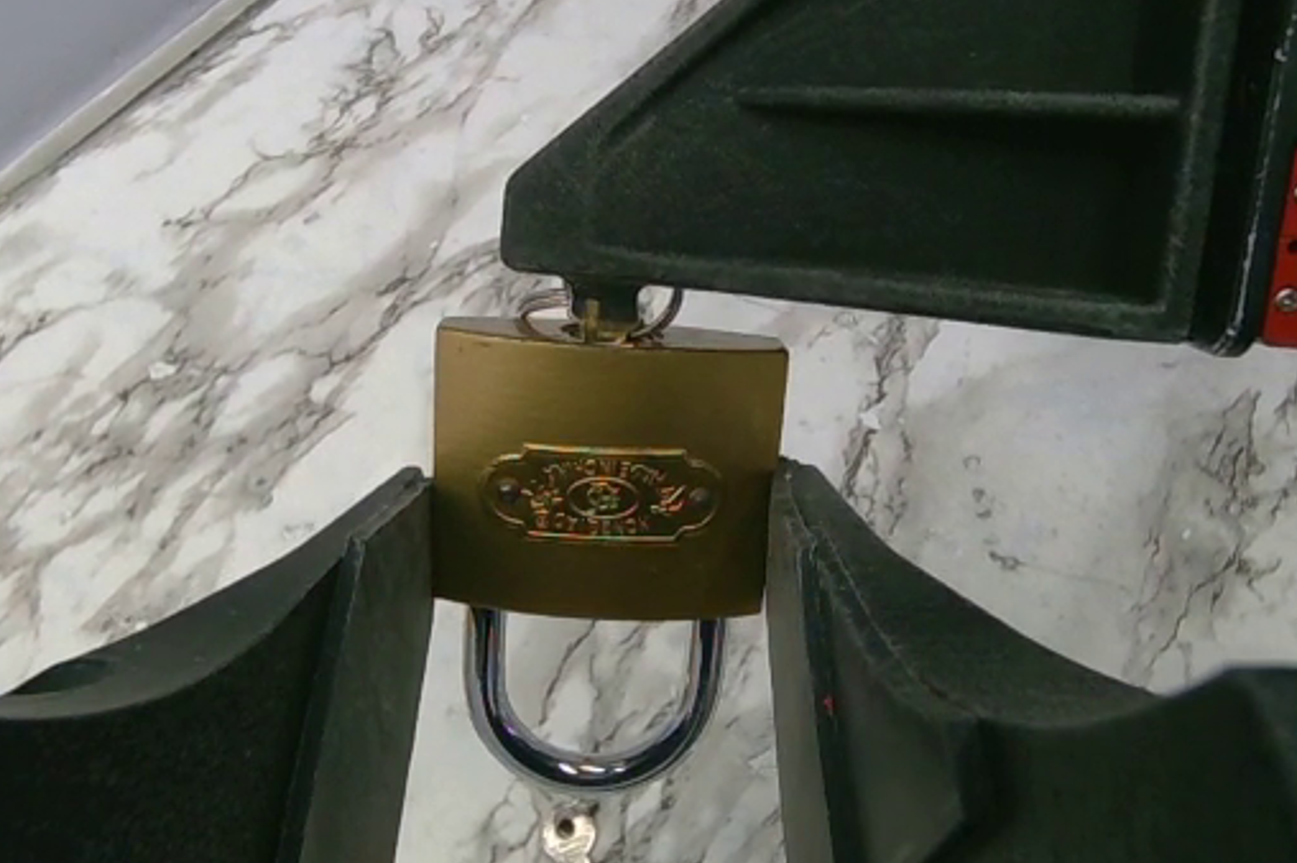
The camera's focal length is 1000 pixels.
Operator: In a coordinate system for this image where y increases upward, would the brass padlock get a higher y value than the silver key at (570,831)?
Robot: yes
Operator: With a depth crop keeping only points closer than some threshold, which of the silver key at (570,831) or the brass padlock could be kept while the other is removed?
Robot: the brass padlock
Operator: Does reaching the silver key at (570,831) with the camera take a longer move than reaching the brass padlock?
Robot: yes
